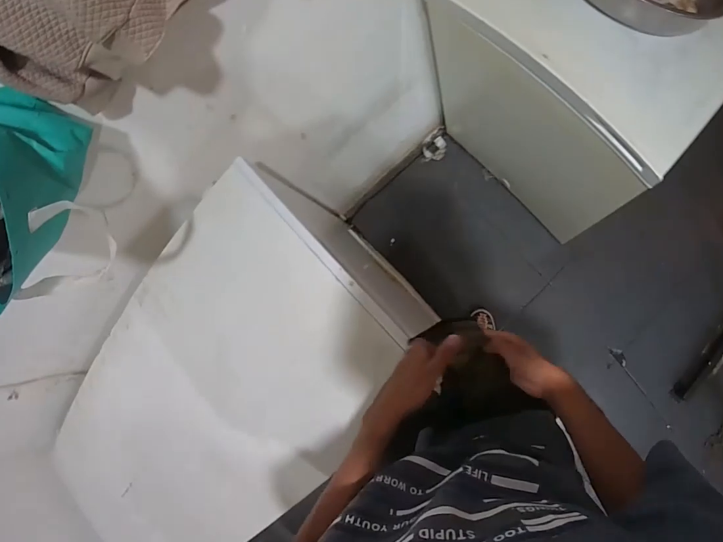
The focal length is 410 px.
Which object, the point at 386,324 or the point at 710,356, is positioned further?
the point at 710,356

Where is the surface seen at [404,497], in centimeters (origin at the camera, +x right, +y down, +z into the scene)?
(4.3, 24.7, 39.0)

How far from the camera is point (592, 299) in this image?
50.52 inches

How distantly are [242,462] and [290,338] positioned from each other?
0.282 metres

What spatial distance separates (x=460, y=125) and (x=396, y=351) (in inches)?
39.49

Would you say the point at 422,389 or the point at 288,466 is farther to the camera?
the point at 288,466

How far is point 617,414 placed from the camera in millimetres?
1203

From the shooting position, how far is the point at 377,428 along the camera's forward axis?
449 millimetres

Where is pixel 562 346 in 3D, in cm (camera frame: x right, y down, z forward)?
(71.5, 26.4, 129.9)

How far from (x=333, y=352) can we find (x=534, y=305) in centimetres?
96.0

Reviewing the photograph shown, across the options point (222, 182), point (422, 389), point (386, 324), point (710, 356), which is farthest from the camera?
point (710, 356)

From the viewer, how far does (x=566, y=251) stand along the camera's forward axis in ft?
4.328

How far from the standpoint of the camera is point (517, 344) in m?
0.530

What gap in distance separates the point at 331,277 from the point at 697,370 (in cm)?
142.7

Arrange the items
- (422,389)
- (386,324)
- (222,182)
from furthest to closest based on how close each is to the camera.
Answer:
(222,182), (386,324), (422,389)

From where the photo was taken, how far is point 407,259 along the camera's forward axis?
1.501m

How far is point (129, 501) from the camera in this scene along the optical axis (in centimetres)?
78.1

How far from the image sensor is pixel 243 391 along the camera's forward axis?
0.715 meters

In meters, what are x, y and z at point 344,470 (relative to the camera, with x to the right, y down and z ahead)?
(-0.024, 0.231, 0.432)

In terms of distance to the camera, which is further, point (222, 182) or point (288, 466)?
point (222, 182)

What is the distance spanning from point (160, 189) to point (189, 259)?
0.512ft

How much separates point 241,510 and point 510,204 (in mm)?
1279

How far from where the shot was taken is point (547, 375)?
491 millimetres
